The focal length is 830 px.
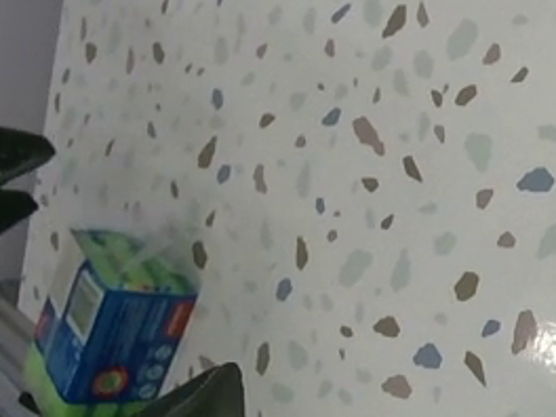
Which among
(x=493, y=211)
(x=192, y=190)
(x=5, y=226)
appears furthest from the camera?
(x=192, y=190)

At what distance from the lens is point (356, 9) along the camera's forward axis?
1.510 ft

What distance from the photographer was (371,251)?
1.421 feet

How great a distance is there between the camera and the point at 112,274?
0.546 metres

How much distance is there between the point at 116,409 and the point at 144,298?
3.65 inches

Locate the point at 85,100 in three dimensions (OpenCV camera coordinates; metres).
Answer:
(-0.152, -0.087, 0.730)

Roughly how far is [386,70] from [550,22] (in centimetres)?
10.3

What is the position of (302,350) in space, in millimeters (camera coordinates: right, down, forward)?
(14, 81, 473)

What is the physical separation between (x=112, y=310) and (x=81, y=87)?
0.862 ft

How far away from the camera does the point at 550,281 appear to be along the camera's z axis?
0.340 metres

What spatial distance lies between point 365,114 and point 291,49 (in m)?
0.081

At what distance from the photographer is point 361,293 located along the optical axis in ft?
1.432

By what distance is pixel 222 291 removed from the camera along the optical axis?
54.3 cm

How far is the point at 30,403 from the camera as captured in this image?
2.354 feet

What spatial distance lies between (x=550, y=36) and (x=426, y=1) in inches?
3.24

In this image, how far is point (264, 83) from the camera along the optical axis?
1.720ft

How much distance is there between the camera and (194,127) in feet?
1.922

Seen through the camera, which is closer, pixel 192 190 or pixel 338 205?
pixel 338 205

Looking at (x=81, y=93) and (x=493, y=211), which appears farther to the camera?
(x=81, y=93)

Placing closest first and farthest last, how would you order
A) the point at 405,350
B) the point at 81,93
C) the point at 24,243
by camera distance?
1. the point at 405,350
2. the point at 81,93
3. the point at 24,243

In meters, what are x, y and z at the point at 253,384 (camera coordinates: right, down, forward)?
(-0.014, 0.107, 0.509)

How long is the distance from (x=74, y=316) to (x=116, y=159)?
15.9cm

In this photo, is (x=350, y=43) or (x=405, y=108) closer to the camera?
(x=405, y=108)
